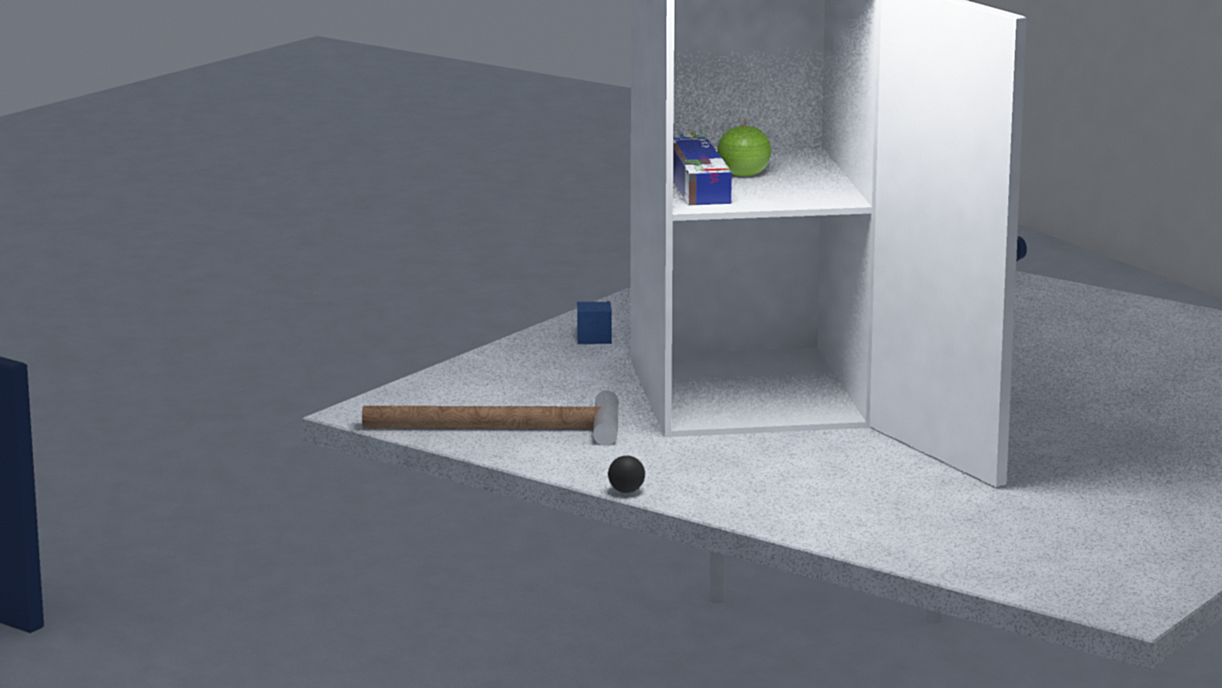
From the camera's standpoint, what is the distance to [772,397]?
3.390m

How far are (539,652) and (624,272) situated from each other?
2233mm

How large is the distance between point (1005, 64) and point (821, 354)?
2.084 ft

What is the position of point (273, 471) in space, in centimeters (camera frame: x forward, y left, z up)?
(580.6, 66.1, -25.0)

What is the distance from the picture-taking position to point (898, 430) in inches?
128.51

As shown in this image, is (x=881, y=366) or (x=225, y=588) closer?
(x=881, y=366)

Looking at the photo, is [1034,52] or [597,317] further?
[1034,52]

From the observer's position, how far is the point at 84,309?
682.2 cm

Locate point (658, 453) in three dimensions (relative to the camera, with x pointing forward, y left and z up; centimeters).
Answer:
(323.5, -5.2, -12.0)

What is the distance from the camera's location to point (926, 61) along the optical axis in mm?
3111

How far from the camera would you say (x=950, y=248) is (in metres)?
3.128

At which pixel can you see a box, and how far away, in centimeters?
(700,169), 324.0 centimeters

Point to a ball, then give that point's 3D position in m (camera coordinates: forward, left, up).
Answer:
[626, 474], at (3.097, -0.016, -0.136)

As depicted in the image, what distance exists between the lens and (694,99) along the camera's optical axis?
3451mm

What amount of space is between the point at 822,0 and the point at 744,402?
47.8cm

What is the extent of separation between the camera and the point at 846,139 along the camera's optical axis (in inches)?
131.92

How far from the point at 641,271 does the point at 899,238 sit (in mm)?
350

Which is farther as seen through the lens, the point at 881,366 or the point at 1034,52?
the point at 1034,52

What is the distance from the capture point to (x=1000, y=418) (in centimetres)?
310.6
